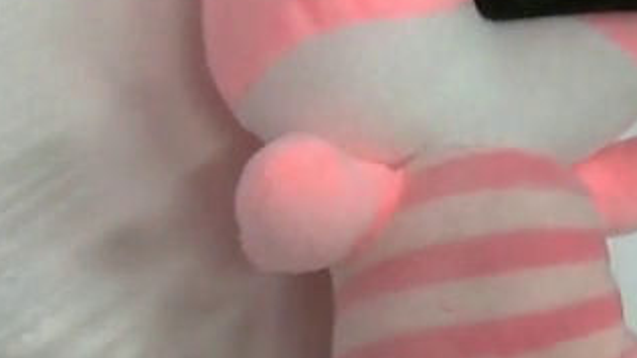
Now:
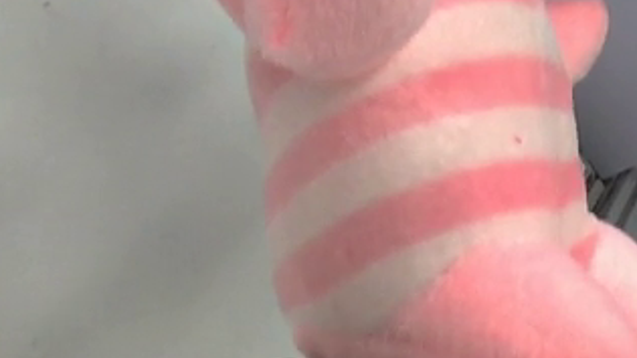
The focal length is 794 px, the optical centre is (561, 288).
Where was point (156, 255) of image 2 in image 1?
hidden
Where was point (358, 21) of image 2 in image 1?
moved
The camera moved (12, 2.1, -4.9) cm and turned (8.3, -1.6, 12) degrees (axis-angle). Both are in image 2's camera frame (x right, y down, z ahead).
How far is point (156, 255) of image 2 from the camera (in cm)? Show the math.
In image 1: hidden, so can't triangulate
Depth ≈ 31.2 cm
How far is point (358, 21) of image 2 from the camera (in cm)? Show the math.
In image 1: it moved, so can't triangulate
Depth ≈ 12.1 cm
